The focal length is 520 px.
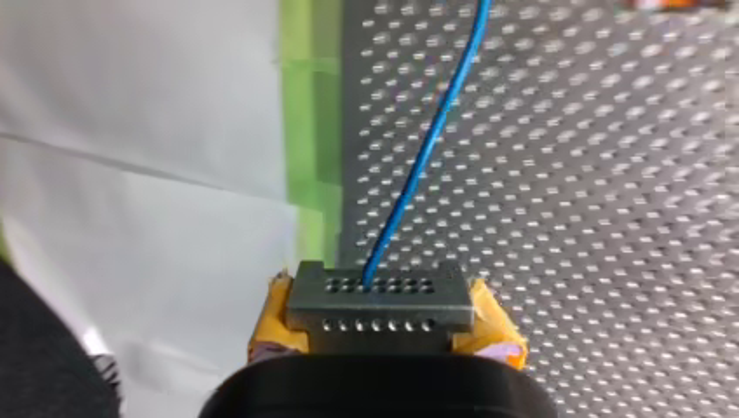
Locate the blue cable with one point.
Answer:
(426, 148)

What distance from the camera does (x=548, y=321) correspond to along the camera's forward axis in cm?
44.3

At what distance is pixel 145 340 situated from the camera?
0.648 metres

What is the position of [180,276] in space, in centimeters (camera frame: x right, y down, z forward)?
(-20.6, 5.6, 56.5)

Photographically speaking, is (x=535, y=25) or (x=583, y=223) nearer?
(x=535, y=25)

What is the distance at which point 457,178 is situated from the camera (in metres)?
0.412

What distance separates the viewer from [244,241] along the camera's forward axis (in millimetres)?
508

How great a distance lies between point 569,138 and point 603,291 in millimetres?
129

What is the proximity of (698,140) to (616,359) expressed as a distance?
192mm

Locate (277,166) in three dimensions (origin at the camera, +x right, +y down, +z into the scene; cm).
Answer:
(-8.2, -5.0, 45.6)

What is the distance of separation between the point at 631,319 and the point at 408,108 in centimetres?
24.4

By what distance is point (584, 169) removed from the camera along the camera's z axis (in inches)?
14.99

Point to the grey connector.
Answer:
(379, 302)

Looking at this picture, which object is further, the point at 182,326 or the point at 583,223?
the point at 182,326

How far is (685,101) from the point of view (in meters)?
0.346

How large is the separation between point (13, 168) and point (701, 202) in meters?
0.646

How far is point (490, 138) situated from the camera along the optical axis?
0.391 m

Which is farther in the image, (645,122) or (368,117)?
(368,117)

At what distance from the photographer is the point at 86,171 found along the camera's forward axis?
53.2 cm
